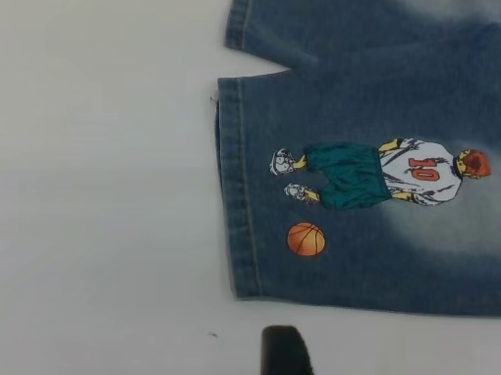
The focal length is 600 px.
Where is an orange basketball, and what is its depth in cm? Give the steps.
Position in the image: (306, 239)
Edge pixels: (287, 239), (324, 239)
Span in pixels = 324 - 287 = 37 px
Actual span ~ 2.7 cm
Depth = focal length * actual span / span in pixels = 600 * 2.7 / 37 = 43.8 cm
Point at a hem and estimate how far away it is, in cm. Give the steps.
Position in the image: (231, 143)
Edge pixels: (222, 189), (246, 187)
Span in pixels = sqrt((246 - 222)**2 + (189 - 187)**2) = 24 px
Actual span ~ 1.9 cm
Depth = focal length * actual span / span in pixels = 600 * 1.9 / 24 = 47.5 cm
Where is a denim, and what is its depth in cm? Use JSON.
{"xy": [384, 72], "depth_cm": 48.2}
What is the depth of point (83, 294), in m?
0.433
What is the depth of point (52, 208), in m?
0.470
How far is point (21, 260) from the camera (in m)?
0.448
